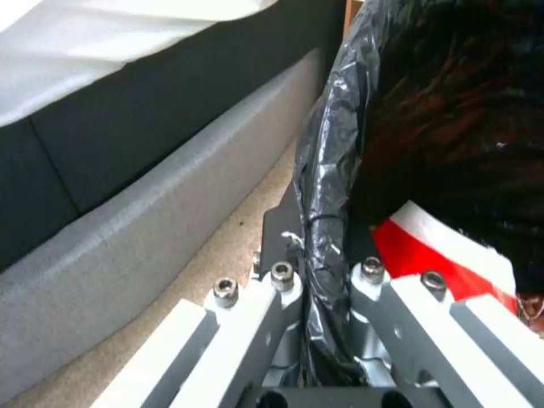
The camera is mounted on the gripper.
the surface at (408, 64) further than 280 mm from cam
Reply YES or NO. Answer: NO
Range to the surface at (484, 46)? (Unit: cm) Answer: ~16.4 cm
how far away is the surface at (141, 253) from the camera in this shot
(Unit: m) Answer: ~0.422 m
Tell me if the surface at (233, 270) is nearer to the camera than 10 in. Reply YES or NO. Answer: NO
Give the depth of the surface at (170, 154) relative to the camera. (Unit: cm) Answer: ~44.6 cm
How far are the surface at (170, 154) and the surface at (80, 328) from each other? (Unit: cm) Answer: ~23.6 cm
